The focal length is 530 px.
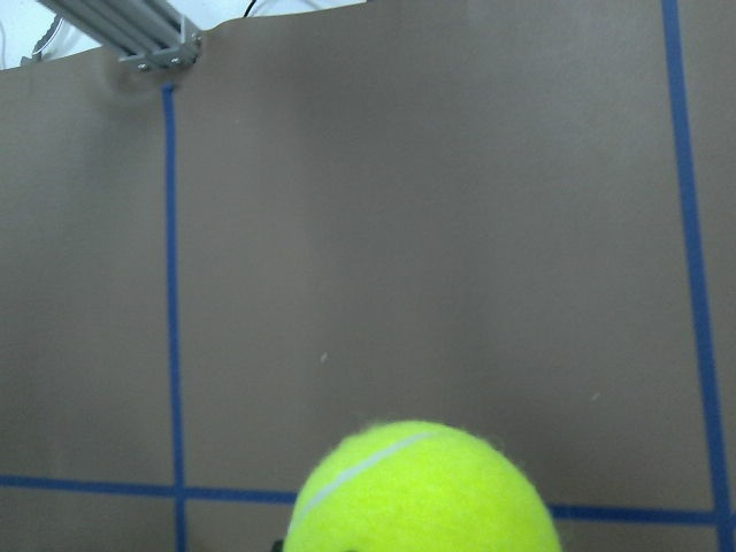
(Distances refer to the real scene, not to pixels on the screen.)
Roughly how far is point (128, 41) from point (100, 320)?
236mm

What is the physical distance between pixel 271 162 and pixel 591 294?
0.872 feet

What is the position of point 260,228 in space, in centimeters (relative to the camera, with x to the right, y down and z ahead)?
(-8.8, -3.7, 43.4)

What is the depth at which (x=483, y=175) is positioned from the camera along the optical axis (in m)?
0.39

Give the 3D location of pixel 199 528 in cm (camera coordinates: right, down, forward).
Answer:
(-13.5, 20.4, 42.4)

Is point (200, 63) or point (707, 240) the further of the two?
point (200, 63)

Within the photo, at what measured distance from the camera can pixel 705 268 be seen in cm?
34.8

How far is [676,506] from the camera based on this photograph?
1.114 ft

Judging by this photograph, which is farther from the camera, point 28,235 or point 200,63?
point 28,235

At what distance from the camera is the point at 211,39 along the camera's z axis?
18.16 inches

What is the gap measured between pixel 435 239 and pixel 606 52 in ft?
0.59

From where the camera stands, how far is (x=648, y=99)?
14.46 inches

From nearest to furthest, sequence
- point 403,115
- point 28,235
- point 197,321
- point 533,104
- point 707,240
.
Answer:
point 707,240, point 533,104, point 403,115, point 197,321, point 28,235

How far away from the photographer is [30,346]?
0.48m

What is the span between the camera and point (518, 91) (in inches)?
15.40

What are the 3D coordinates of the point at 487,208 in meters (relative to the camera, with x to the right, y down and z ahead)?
(0.087, -0.048, 0.389)

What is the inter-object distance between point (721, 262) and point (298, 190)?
30.5 centimetres

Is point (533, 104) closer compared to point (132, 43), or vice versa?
point (533, 104)

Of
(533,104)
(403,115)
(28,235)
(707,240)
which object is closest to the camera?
(707,240)

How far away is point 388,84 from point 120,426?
1.183 ft

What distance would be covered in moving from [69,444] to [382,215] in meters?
0.34

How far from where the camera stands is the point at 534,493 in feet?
0.53

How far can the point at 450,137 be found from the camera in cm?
40.1
